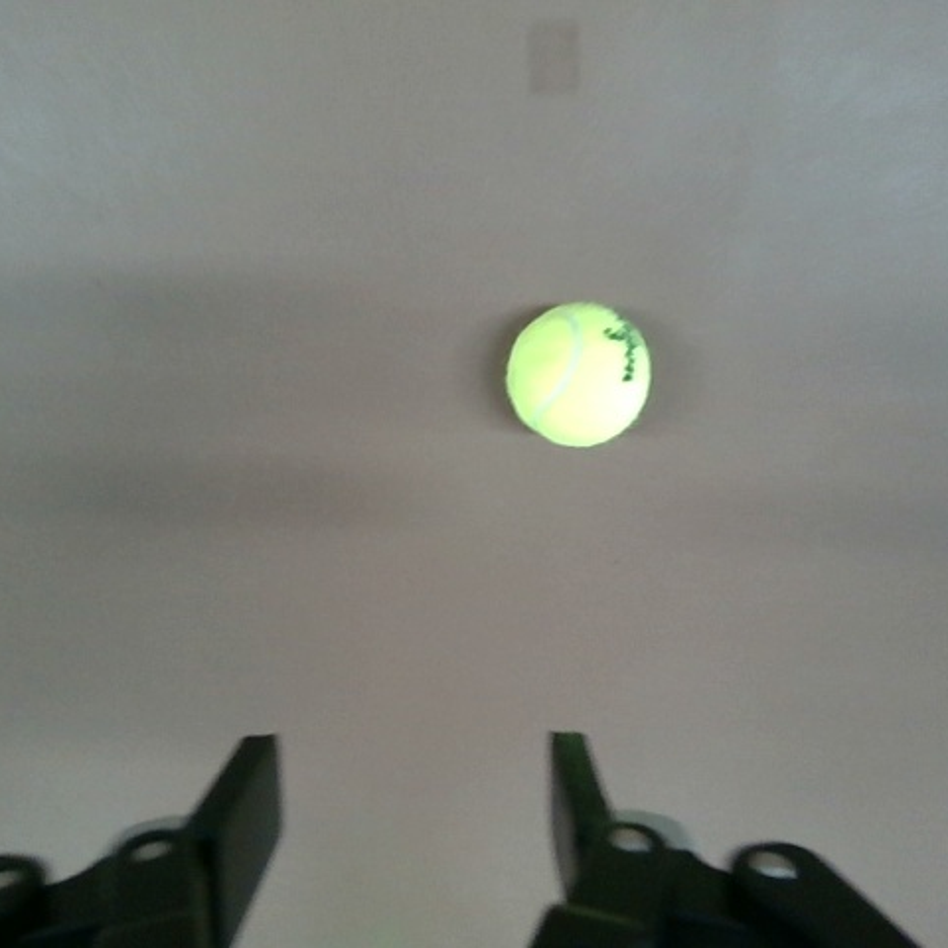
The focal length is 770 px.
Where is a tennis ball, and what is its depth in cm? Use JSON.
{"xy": [577, 380], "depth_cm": 35.0}
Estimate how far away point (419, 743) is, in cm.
48.7
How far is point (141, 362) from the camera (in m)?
0.402
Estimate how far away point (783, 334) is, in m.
0.388
